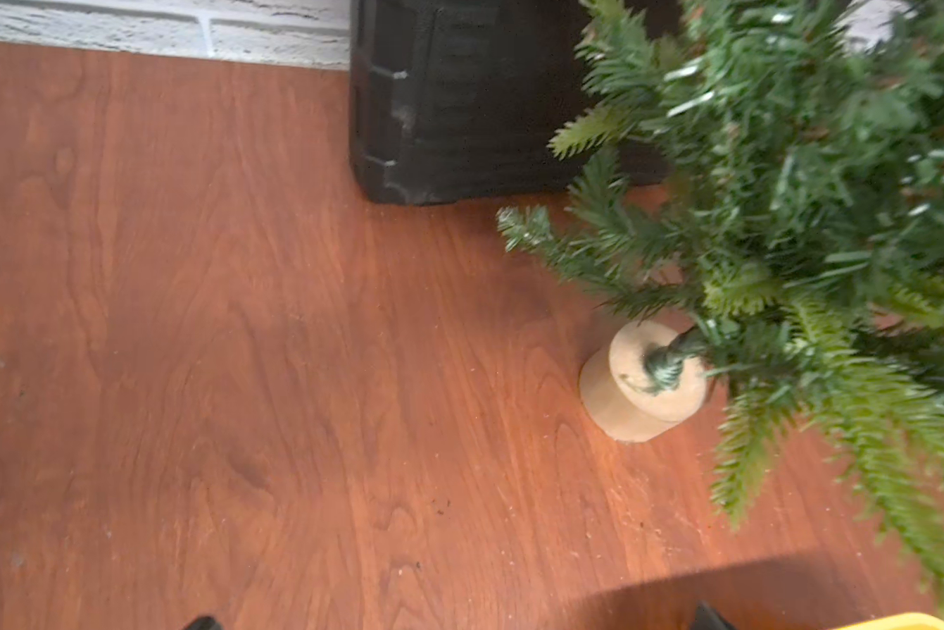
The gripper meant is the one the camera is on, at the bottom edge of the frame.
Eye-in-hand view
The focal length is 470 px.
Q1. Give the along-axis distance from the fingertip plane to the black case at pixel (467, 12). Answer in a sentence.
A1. To be level with the black case at pixel (467, 12), the gripper must still advance 25.4 cm.

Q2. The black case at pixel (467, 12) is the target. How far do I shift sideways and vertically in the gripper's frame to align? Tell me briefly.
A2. It's 0.4 cm right and 13.0 cm up.

